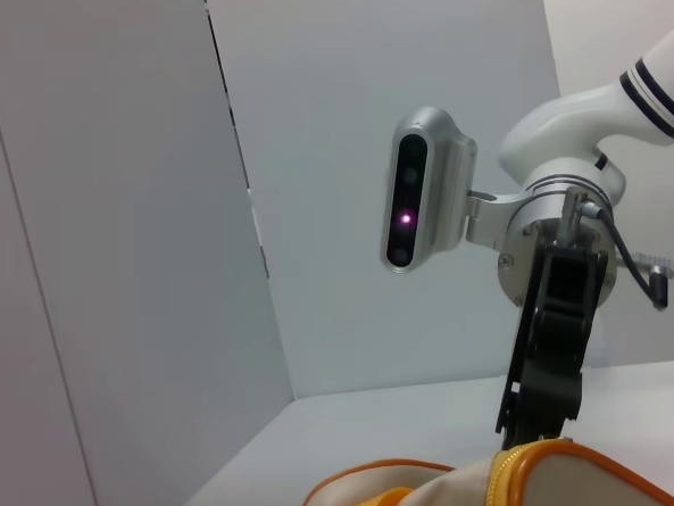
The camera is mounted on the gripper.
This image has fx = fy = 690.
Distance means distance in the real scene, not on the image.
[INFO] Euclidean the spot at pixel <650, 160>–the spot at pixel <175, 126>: 20.9 inches.
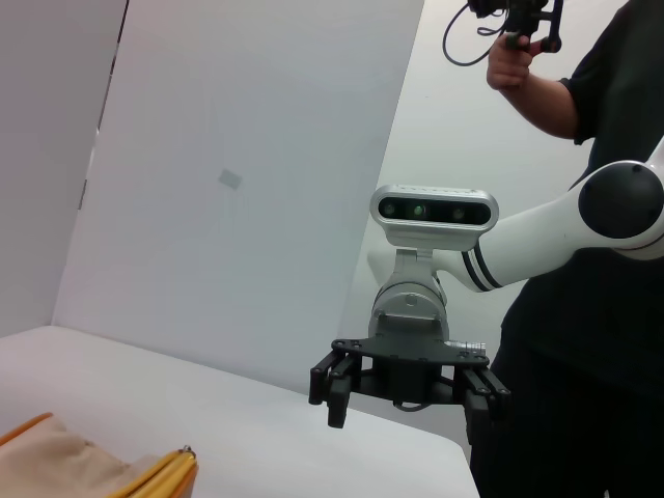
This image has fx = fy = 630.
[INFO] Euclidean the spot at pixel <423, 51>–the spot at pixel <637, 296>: 56.3 inches.
